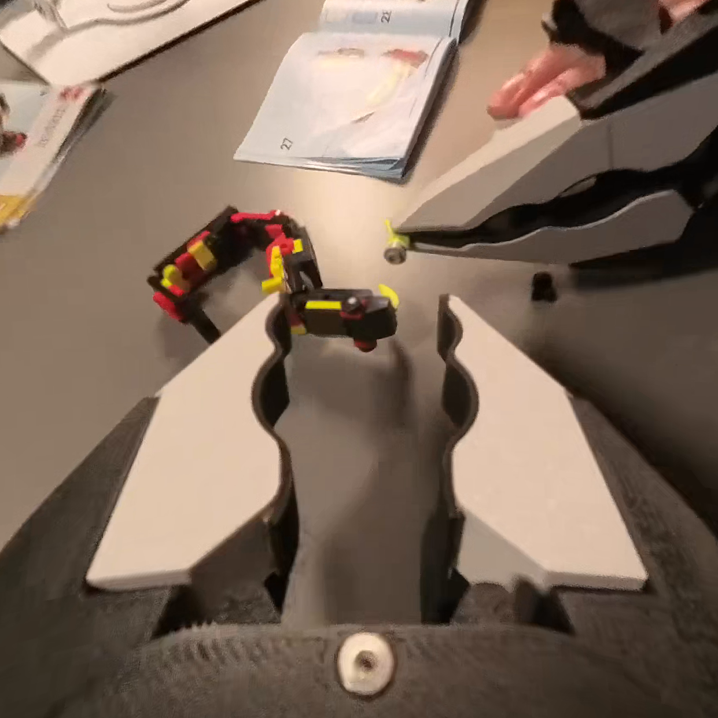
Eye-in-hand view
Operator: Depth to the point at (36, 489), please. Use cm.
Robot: I'd estimate 18.4 centimetres.
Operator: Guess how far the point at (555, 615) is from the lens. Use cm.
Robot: The point at (555, 615) sits about 6.3 centimetres away.
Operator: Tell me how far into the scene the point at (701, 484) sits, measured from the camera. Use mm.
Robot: Approximately 149 millimetres.
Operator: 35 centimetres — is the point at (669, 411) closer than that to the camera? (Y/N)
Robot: Y.
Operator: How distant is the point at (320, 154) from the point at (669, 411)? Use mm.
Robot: Around 211 millimetres.
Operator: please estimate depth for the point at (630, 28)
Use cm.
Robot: Close to 12.6 centimetres.
